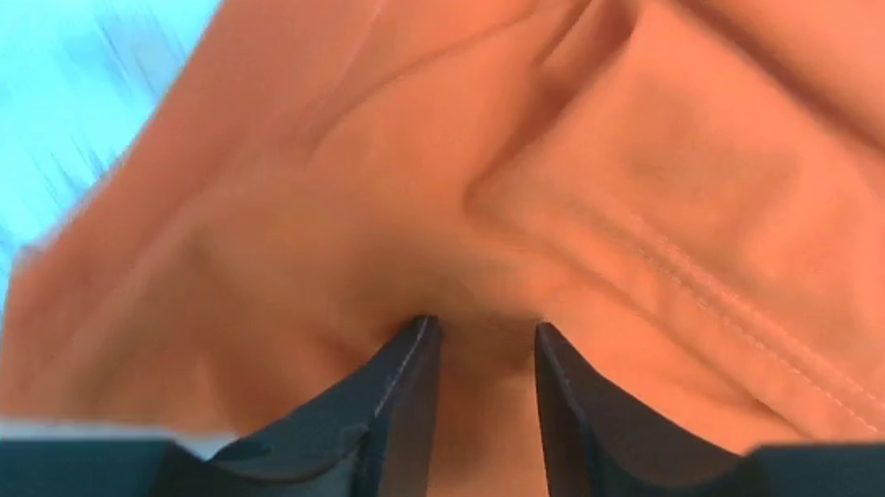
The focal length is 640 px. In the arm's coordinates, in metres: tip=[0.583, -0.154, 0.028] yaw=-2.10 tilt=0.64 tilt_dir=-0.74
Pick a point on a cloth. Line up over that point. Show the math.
Cloth: at (683, 111)
Where the gripper would land: (481, 332)
Error right in the image: about 0.043 m
Error up in the image: about 0.051 m
Image right, in the arm's axes = (cos(yaw), sin(yaw)) = (cos(-2.10), sin(-2.10)) = (-0.505, -0.863)
Image up, in the arm's axes = (-sin(yaw), cos(yaw)) = (0.863, -0.505)
Move = error right * image right + error up * image up = 0.043 * (-0.505, -0.863) + 0.051 * (0.863, -0.505) = (0.022, -0.063) m
New position = tip + move = (0.583, -0.154) + (0.022, -0.063) = (0.605, -0.217) m
Length of the move = sqrt(0.022^2 + (-0.063)^2) = 0.067 m
Lined up already (within 0.02 m)? 0.067 >= 0.02, so no
